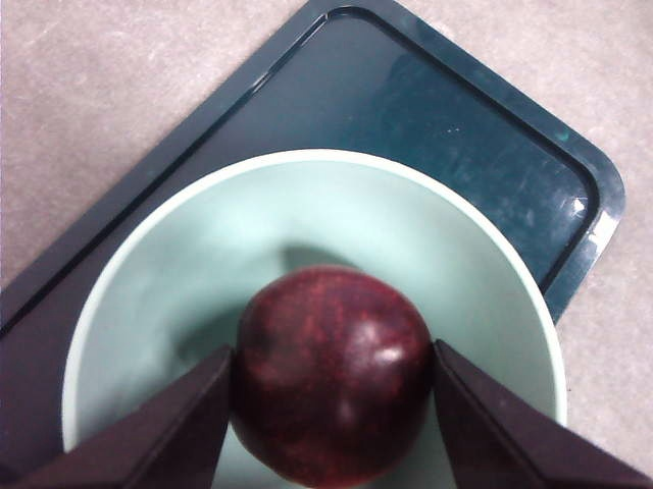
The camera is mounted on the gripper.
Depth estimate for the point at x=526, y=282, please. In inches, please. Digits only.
4.9
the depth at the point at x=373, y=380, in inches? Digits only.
4.2
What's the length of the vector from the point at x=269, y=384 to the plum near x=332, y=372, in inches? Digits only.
0.6
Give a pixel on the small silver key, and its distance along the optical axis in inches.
no small silver key in view
